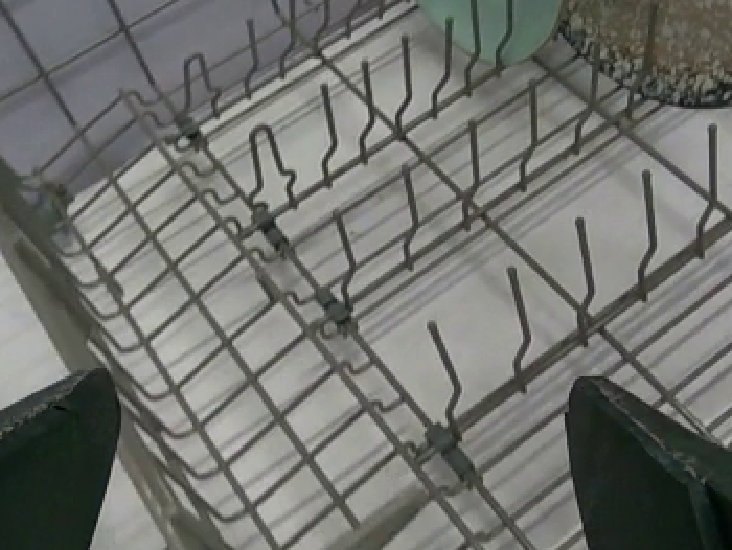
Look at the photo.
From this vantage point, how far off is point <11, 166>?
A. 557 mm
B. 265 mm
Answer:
A
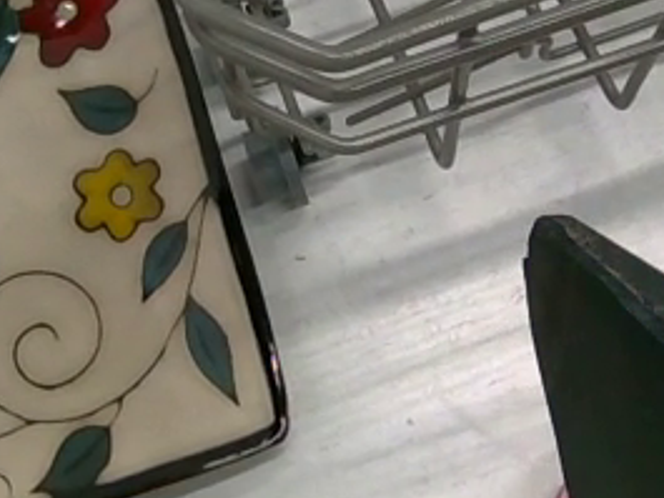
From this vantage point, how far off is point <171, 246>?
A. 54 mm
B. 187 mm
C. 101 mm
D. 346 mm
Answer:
D
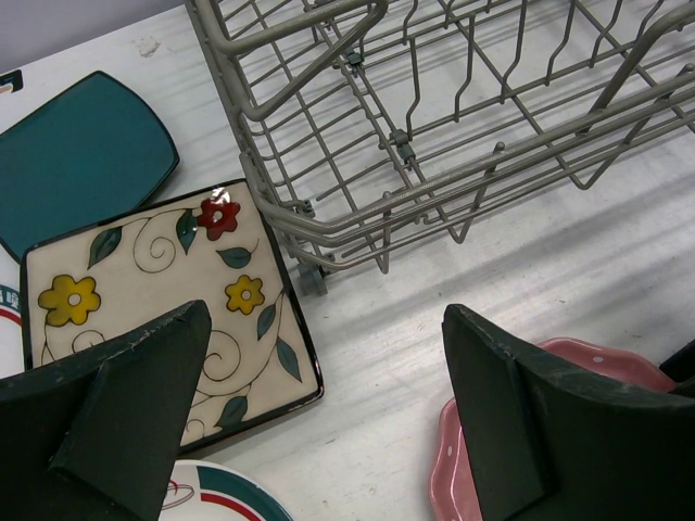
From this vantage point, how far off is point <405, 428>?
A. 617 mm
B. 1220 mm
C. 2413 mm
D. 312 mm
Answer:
D
